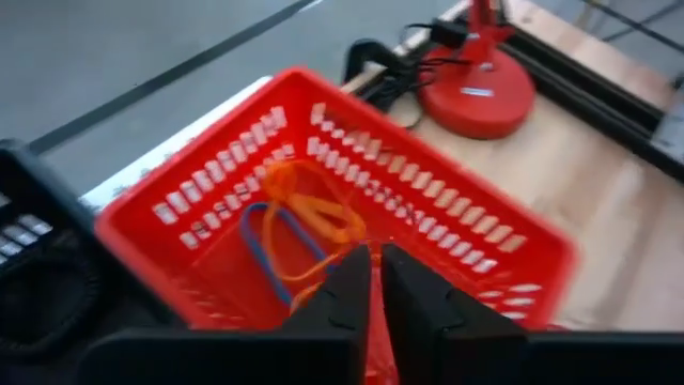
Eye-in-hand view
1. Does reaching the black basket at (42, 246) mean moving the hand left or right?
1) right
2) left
2
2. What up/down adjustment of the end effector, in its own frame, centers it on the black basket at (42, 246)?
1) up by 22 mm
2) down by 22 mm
2
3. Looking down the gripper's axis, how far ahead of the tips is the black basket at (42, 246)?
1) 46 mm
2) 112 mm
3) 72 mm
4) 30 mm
1
